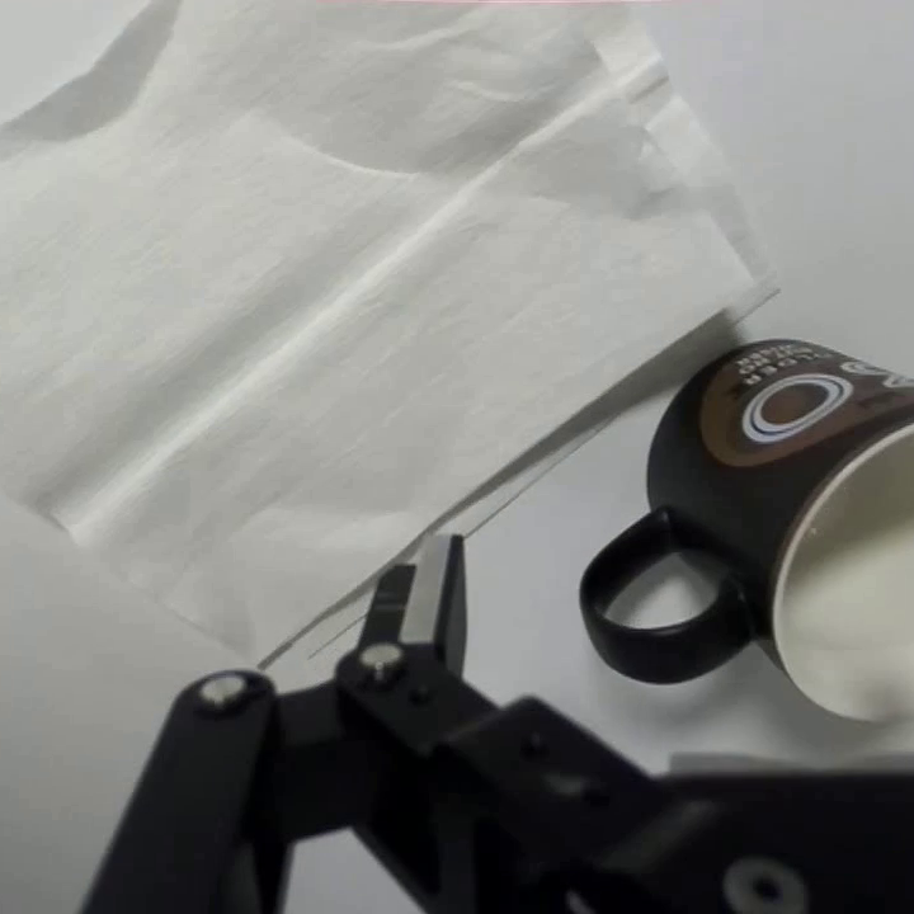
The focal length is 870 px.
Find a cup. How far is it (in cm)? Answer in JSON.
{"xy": [824, 461], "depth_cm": 21.6}
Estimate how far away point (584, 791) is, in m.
0.084
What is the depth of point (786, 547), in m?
0.213
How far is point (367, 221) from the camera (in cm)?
24.5
